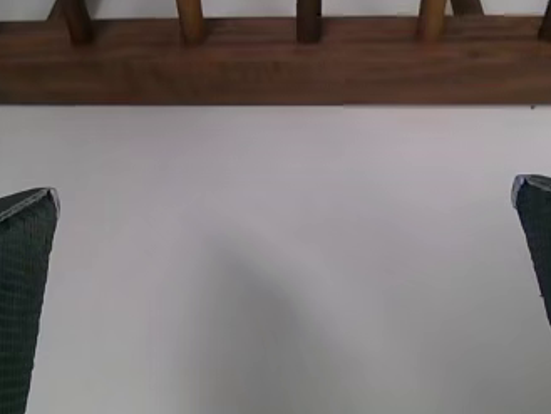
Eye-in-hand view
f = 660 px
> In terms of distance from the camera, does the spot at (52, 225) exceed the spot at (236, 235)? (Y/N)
N.
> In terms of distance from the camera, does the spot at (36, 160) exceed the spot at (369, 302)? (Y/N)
Y.
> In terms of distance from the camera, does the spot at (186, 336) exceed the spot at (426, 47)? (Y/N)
N.
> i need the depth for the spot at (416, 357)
15cm.
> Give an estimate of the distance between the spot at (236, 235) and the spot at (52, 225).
8cm.
